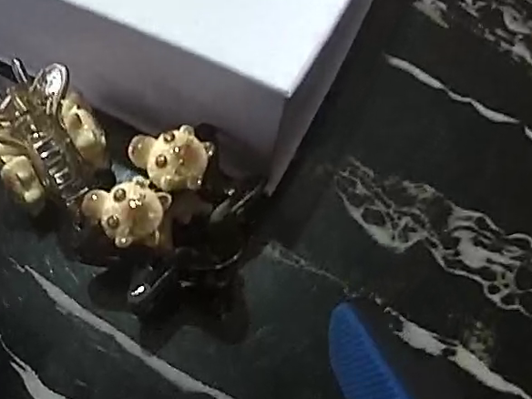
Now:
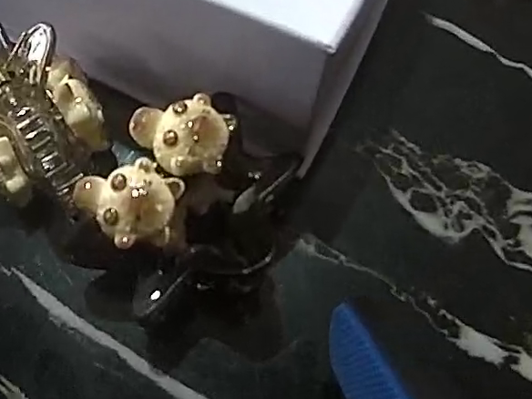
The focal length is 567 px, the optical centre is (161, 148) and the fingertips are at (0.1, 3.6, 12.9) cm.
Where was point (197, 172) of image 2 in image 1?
[182, 188]
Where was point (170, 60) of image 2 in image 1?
[164, 98]
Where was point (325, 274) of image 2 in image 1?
[289, 275]
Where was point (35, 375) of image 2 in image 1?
[43, 355]
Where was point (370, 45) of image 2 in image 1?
[334, 83]
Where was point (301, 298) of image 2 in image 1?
[266, 294]
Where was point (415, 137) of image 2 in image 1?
[370, 162]
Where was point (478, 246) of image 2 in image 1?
[421, 255]
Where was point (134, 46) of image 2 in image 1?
[134, 85]
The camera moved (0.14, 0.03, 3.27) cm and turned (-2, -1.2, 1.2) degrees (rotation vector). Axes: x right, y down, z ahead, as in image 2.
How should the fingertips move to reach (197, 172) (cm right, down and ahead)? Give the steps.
In image 1: (182, 188)
Lens distortion: small
With the camera's turn undone = (182, 188) rotated by (2, 1.2, -1.2) degrees = (194, 168)
Parallax in y = 168 - 172 = -4 px, too small to triangulate
Depth by eye ≈ 13.0 cm
Right of the camera = (x - centre x) * depth / focal length = (197 - 161) * 13.0 / 567 = 0.8 cm
Down from the camera = (y - centre y) * depth / focal length = (172 - 148) * 13.0 / 567 = 0.6 cm
From the fingertips = (right, down, depth) - fingertips = (0.8, 0.6, 13.0) - (0.1, 3.6, 12.9) = (0.7, -3.0, 0.1) cm
Between the fingers? no
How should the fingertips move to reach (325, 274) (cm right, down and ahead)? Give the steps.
In image 1: (289, 275)
Lens distortion: too large to triangulate
Depth by eye ≈ 14.9 cm
Right of the camera ≈ 4.5 cm
Down from the camera ≈ 3.5 cm
From the fingertips = (right, down, depth) - fingertips = (4.5, 3.5, 14.9) - (0.1, 3.6, 12.9) = (4.4, -0.1, 2.0) cm
Between the fingers? no
